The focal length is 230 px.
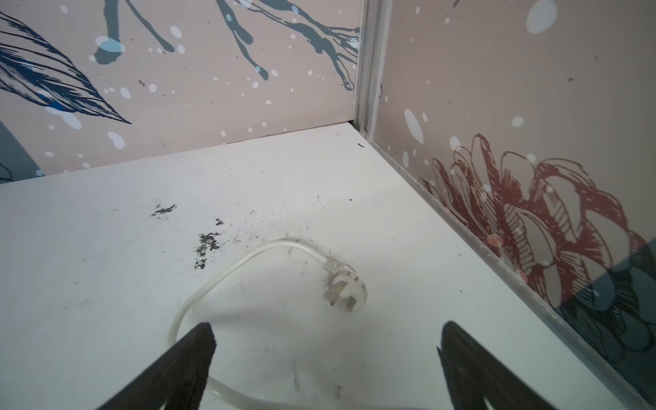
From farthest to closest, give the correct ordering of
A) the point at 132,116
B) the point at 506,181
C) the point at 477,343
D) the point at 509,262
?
the point at 132,116 > the point at 509,262 > the point at 506,181 > the point at 477,343

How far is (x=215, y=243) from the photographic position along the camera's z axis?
264 mm

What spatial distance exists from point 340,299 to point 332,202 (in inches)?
5.33

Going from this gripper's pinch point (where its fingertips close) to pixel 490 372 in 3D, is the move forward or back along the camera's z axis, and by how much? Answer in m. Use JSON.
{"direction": "back", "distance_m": 0.027}

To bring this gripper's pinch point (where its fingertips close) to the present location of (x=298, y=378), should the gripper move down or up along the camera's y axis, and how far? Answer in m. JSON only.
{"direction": "down", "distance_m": 0.077}

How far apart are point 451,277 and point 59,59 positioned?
55.7 cm

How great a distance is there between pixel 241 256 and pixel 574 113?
335 mm

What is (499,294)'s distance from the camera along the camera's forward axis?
0.734 ft

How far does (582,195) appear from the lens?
0.676 feet

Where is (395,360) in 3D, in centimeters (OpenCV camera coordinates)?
(5.5, 12.0, 18.5)

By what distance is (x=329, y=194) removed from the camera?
32.5cm

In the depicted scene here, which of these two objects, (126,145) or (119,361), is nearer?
(119,361)

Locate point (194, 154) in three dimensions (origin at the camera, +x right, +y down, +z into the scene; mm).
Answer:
(-227, -74, 393)

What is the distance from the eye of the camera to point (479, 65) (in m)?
0.260

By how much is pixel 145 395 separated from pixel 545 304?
36.6cm

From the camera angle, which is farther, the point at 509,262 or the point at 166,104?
the point at 166,104

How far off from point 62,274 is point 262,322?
217 mm

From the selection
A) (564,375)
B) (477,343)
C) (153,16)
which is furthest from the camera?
(153,16)

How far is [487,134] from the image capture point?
0.272 m

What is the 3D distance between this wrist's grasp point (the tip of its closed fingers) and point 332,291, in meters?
0.121

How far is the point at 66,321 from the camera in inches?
7.98

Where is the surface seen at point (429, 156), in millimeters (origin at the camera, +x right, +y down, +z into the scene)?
(166, -69, 375)

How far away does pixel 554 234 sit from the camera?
0.775 feet

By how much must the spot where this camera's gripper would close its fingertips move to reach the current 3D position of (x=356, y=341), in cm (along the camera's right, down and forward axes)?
(2.5, 6.1, 10.0)

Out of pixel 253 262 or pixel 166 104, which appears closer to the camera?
pixel 253 262

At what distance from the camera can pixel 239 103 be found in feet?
1.392

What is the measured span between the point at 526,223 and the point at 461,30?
223 mm
